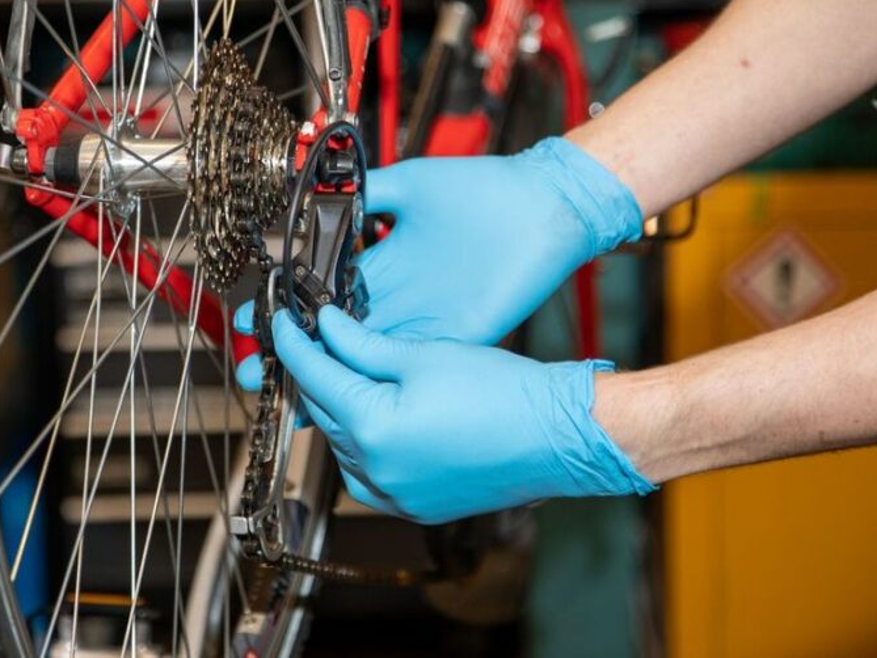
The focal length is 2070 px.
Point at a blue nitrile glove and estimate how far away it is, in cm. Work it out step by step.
Pixel: (487, 240)
Edge pixels: (239, 378), (624, 185)
Apparent size = sqrt((624 - 239)**2 + (378 - 185)**2) = 431 px
True size ~ 21.0 cm
Depth = focal length * true size / apparent size = 2070 * 21.0 / 431 = 100.9 cm
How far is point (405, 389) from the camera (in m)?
0.90
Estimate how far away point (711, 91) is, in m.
1.05
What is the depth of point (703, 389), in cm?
88.7
